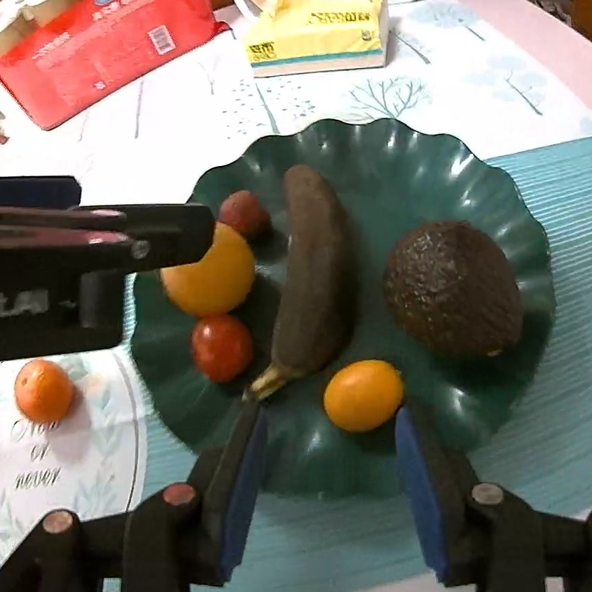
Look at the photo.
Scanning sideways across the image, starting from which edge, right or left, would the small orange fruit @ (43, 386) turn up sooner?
left
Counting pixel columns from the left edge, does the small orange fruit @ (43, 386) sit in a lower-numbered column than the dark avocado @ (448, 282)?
yes
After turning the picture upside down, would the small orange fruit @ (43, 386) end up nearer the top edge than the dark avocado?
yes
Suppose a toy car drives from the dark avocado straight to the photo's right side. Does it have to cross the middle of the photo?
no
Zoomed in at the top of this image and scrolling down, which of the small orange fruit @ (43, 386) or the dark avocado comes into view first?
the dark avocado
